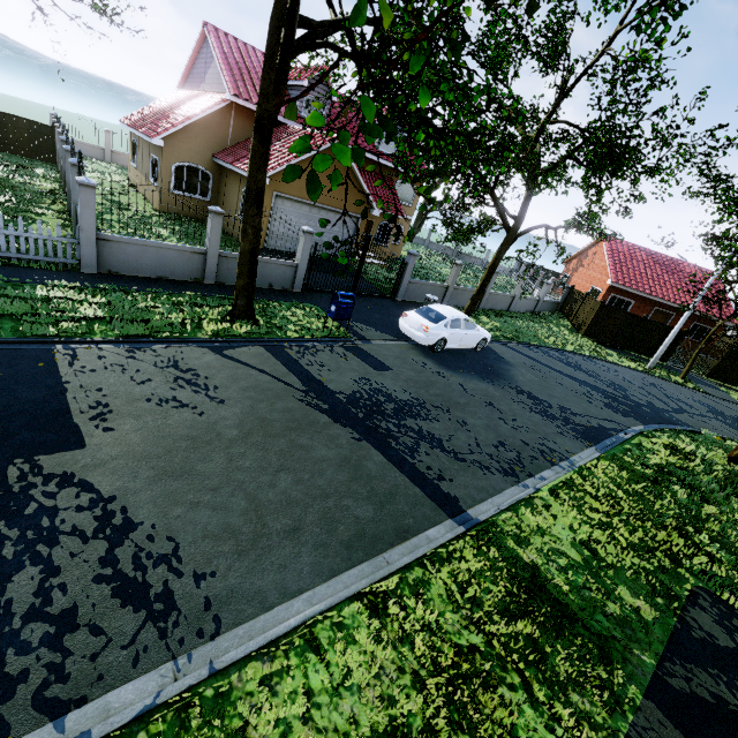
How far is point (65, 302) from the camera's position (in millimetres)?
8625

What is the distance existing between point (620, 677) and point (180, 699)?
5.21 m

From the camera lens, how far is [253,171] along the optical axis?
30.2 feet

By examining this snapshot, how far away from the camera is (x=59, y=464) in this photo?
512 centimetres

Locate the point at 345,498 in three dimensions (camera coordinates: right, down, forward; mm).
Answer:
(-394, 2163, 6152)

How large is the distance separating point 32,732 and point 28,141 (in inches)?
1172

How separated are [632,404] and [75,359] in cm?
1900

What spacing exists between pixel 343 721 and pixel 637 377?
22.6 meters

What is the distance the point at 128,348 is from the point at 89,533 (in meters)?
4.81

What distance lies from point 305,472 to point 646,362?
1042 inches

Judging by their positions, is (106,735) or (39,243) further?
(39,243)

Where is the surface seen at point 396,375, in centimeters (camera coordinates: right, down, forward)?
(81, 19, 1105)

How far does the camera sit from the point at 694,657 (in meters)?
5.32

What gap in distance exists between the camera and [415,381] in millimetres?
11102

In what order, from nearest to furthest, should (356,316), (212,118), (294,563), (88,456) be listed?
1. (294,563)
2. (88,456)
3. (356,316)
4. (212,118)

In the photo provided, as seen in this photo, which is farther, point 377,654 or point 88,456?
point 88,456

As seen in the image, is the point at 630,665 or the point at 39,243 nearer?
the point at 630,665

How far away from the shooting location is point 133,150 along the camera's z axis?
24.2m

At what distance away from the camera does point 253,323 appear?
11000 millimetres

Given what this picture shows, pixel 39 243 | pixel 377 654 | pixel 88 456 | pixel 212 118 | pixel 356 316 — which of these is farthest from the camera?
pixel 212 118

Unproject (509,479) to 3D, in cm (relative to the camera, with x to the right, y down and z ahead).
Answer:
(308, 242, 811)

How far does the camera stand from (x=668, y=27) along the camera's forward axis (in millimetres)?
5863

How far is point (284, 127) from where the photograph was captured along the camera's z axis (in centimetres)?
2016
